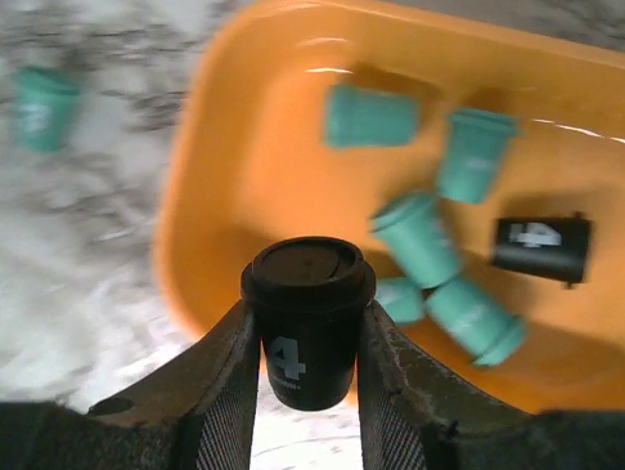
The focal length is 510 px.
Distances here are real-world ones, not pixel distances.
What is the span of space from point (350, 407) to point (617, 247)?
0.163 m

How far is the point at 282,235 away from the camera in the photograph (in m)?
0.282

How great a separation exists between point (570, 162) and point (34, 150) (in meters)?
0.293

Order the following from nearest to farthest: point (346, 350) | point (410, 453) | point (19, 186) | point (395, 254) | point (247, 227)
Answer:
point (410, 453) → point (346, 350) → point (395, 254) → point (247, 227) → point (19, 186)

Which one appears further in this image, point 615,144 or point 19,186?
point 19,186

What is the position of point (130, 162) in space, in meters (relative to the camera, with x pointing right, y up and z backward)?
(-0.109, 0.043, -0.304)

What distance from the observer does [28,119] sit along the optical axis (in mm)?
285

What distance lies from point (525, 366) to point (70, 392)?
0.276 metres

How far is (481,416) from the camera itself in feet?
0.220

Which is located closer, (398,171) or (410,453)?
(410,453)

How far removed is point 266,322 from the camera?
0.422 ft

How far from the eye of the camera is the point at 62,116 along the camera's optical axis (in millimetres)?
293

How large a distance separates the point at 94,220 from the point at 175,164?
0.114 metres

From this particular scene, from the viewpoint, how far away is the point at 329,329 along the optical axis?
0.124 metres

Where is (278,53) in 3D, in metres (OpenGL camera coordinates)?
(-0.017, 0.089, -0.251)

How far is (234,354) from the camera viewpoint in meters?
0.101

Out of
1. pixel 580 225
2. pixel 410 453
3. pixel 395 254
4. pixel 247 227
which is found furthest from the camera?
pixel 247 227

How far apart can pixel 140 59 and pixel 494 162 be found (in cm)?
20.8

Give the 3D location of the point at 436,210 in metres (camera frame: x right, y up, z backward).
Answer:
(0.065, 0.013, -0.265)

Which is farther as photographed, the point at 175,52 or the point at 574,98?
the point at 175,52

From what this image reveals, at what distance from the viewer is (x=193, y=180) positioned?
9.40 inches

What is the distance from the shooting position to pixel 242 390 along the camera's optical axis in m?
0.107

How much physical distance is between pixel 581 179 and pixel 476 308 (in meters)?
0.084
